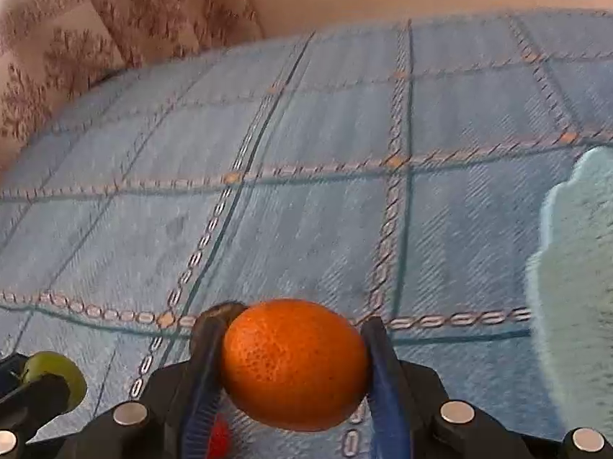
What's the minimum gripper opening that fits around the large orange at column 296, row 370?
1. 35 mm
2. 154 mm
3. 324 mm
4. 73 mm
1. 35 mm
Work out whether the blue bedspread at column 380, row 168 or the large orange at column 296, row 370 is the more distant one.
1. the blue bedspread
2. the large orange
1. the blue bedspread
